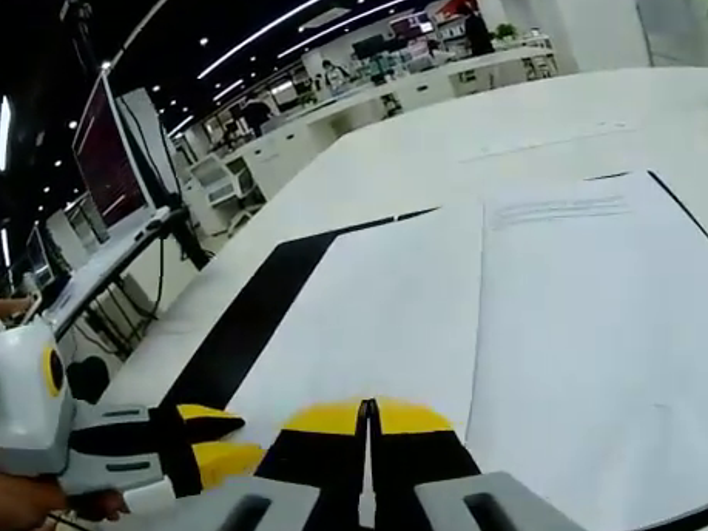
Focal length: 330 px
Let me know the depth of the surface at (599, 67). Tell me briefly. It's roughly 163.6 centimetres from the lens.
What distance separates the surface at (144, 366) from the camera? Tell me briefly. Approximately 35.1 centimetres.
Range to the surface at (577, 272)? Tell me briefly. The depth is 17.8 centimetres.
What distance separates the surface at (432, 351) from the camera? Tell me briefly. It's 19.0 centimetres away.
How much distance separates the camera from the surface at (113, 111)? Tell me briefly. The surface at (113, 111) sits about 32.9 centimetres away.
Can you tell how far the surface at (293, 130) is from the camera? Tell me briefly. I'd estimate 248.5 centimetres.
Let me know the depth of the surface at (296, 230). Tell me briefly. 48.3 centimetres or so.
